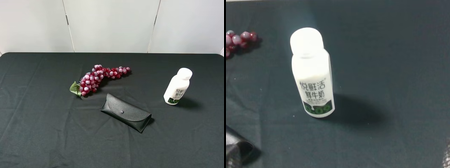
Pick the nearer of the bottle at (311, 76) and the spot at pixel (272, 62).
Should be the bottle at (311, 76).
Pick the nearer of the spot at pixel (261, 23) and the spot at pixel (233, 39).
Should be the spot at pixel (233, 39).
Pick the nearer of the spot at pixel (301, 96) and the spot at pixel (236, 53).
Should be the spot at pixel (301, 96).
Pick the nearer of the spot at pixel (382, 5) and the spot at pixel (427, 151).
Should be the spot at pixel (427, 151).
